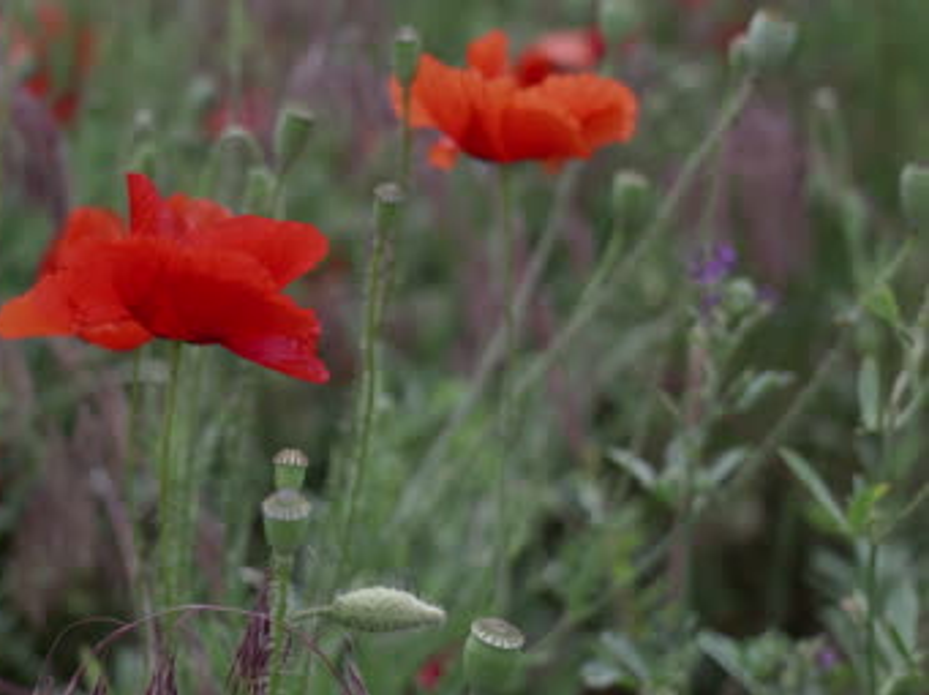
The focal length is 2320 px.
Depth reading at the green seed pod seen at 382,611? Give it in centimeters. Answer: Approximately 43 cm.
How much distance separates the camera from the poppy petal seen at 268,243? Give it in centimeters. Answer: Approximately 47 cm.
Distance from camera: which is greater, the spot at 766,53 or the red poppy flower seen at 175,282? Answer: The spot at 766,53.
So how far away from us is the green stem seen at 170,500 in this picture? Give it in centimeters. Answer: Approximately 52 cm.
depth check: the spot at 91,284 vs the spot at 459,85, which is farther Answer: The spot at 459,85.
